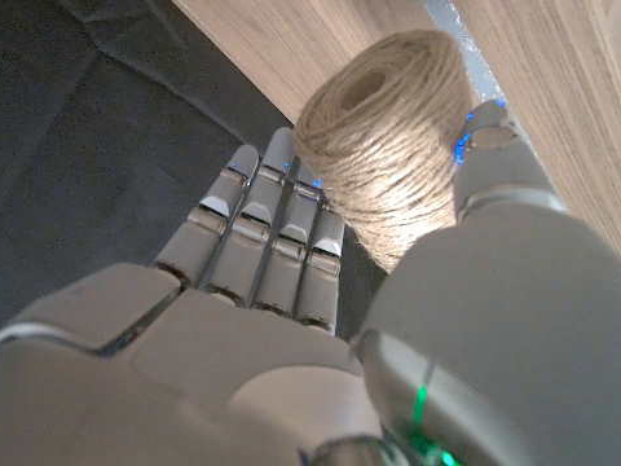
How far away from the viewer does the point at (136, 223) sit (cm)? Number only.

35.3

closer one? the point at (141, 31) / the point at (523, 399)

point at (523, 399)

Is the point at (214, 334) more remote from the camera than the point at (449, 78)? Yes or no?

no

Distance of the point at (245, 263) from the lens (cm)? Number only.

10.5

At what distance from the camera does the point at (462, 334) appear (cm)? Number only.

4.6

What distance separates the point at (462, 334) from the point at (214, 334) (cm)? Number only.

4.9

